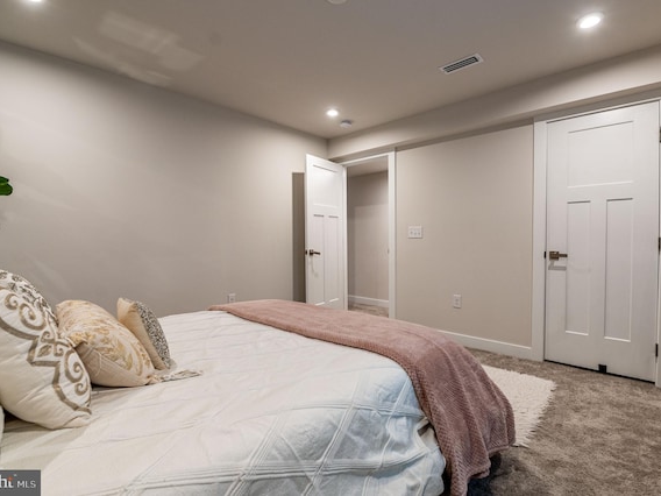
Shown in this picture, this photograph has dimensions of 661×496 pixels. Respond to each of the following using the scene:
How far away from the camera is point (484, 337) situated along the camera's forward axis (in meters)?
3.32

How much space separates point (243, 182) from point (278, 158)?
0.59 metres

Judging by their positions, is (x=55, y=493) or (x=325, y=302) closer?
(x=55, y=493)

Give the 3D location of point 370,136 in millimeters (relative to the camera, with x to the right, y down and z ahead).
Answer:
(498, -1379, 4058)

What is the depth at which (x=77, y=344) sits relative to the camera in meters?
1.04

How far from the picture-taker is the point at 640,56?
238cm

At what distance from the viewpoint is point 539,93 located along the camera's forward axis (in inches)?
111

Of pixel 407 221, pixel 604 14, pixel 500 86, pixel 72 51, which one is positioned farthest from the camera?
pixel 407 221

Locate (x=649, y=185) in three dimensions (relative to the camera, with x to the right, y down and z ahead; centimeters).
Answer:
(241, -47, 246)

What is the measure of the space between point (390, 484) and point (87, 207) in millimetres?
2839

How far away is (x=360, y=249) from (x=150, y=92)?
12.7 feet

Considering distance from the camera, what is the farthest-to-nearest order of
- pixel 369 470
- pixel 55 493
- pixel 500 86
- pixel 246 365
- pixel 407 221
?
pixel 407 221 > pixel 500 86 > pixel 246 365 > pixel 369 470 > pixel 55 493

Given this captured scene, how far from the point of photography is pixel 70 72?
2.53 metres

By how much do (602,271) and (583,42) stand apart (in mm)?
1741

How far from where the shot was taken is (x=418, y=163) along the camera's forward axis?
3783mm

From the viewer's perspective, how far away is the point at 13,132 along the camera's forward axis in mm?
2311

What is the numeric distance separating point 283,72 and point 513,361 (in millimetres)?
3242

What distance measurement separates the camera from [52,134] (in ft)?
8.08

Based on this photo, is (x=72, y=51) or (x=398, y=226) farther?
(x=398, y=226)

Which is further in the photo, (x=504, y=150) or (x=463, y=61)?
(x=504, y=150)

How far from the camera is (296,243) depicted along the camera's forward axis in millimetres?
4167

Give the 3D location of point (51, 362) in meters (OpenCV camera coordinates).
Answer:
(-0.77, 0.31, 0.91)

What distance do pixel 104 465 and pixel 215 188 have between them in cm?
296
